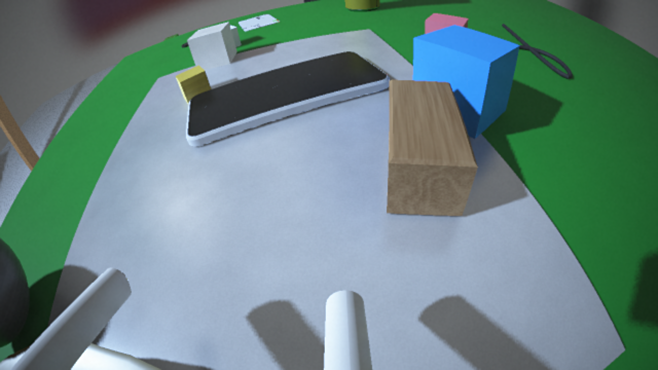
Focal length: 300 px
Prompt: How big is the sideways gap from the hand to the cube at pixel (469, 71), and which way? (in cm) Format: JSON Positive means right.
Response: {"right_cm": 10.2}

Prompt: The cube at pixel (193, 82) is on the left or the right of the end effector? Format: JSON
Response: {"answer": "left"}

Prompt: What is the forward (approach-axis) distance from the jaw tips to pixel (359, 114)? (in cm) Format: JSON
Response: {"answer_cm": 12.4}

